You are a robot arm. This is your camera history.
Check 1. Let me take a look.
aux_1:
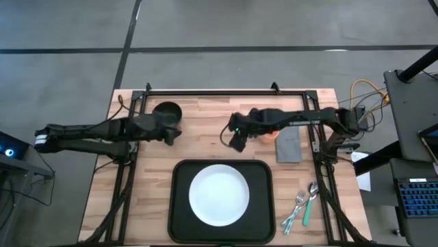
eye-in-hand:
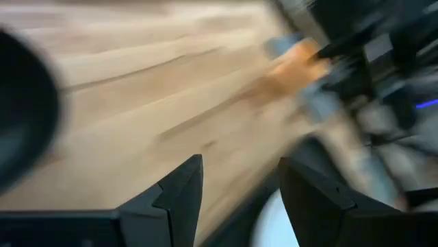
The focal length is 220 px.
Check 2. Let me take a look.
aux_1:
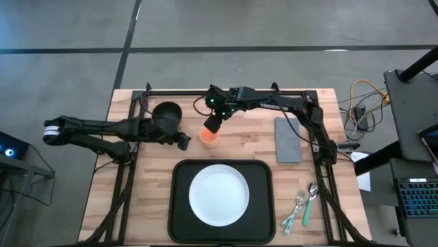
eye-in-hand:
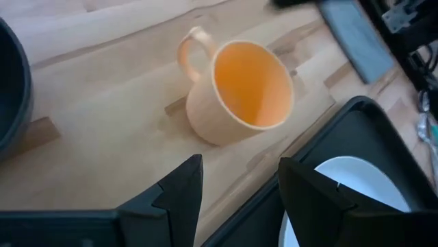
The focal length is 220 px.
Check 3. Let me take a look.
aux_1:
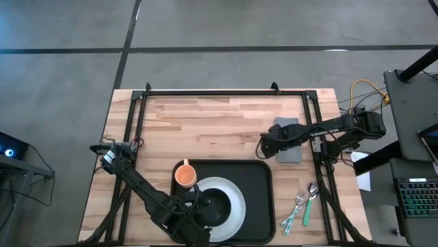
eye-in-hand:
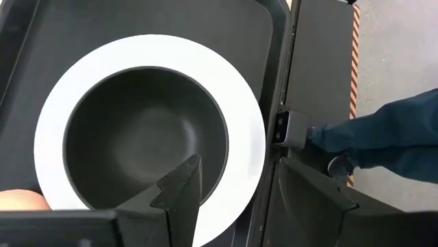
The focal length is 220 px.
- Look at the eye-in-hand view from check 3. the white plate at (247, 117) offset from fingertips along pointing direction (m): 0.17
